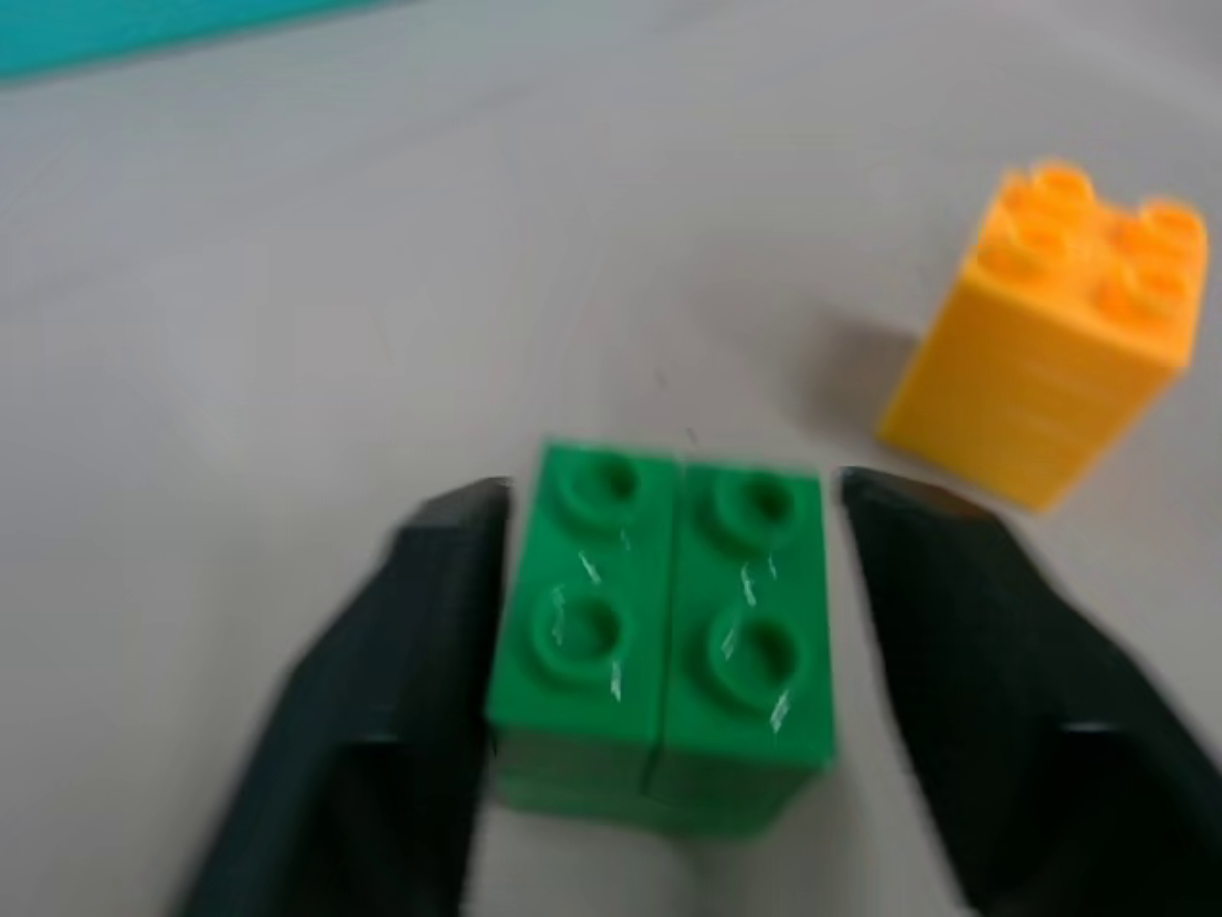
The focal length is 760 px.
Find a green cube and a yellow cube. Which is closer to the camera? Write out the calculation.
Green cube: at (663, 631), depth ~ 7.4 cm
Yellow cube: at (1053, 335), depth ~ 10.3 cm
Comparison: 7.4 < 10.3
Closer: green cube
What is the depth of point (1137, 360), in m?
0.099
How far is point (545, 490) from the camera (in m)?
0.081
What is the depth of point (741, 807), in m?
0.082
